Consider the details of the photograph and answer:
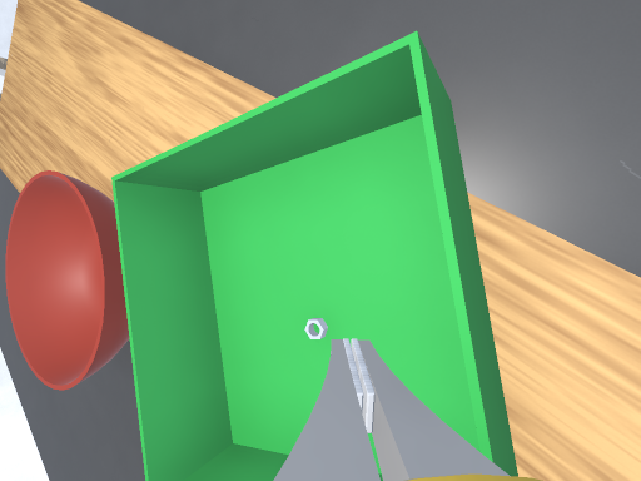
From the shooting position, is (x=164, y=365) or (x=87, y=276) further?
(x=87, y=276)

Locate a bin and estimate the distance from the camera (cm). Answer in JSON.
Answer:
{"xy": [299, 253], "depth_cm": 17.5}

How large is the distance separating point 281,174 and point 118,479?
0.972 ft

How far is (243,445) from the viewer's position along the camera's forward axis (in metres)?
0.198

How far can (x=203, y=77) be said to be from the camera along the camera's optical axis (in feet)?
0.699

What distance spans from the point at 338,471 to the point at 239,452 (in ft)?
0.510

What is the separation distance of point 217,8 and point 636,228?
0.242 meters

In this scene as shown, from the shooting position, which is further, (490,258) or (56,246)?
(56,246)

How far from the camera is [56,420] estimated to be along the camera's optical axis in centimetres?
33.4

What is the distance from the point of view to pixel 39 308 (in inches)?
10.29

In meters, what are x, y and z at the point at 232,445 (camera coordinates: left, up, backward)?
(0.054, -0.124, -0.201)

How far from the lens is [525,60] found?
4.96 inches

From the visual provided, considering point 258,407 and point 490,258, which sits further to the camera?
point 258,407

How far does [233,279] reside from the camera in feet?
0.654

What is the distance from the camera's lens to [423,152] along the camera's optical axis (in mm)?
141

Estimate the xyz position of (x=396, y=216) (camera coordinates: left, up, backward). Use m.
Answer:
(-0.034, 0.011, -0.148)

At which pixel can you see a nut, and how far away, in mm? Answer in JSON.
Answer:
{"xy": [313, 332], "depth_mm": 169}

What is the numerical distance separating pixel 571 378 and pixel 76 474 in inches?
16.34

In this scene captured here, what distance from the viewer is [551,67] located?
0.122 metres

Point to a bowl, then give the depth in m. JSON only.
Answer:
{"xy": [65, 279], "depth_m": 0.273}
